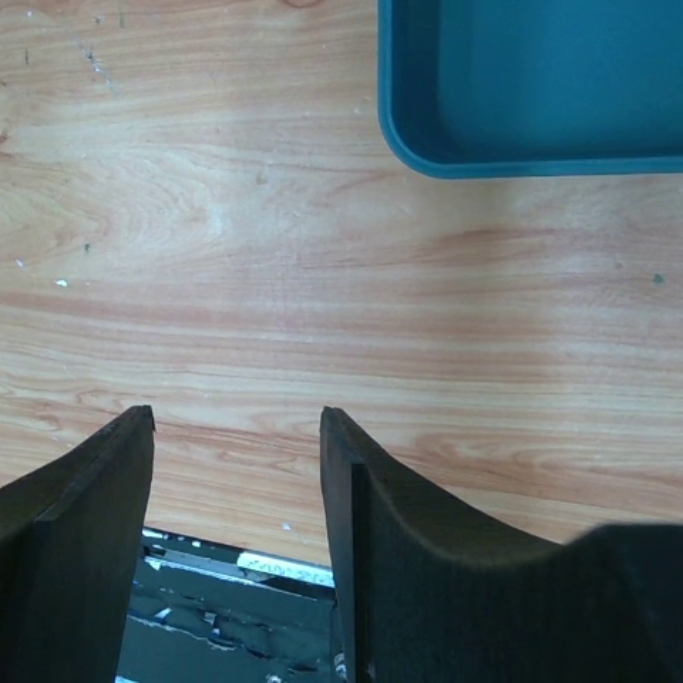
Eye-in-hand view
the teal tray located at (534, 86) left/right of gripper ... right
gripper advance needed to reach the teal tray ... 114 mm
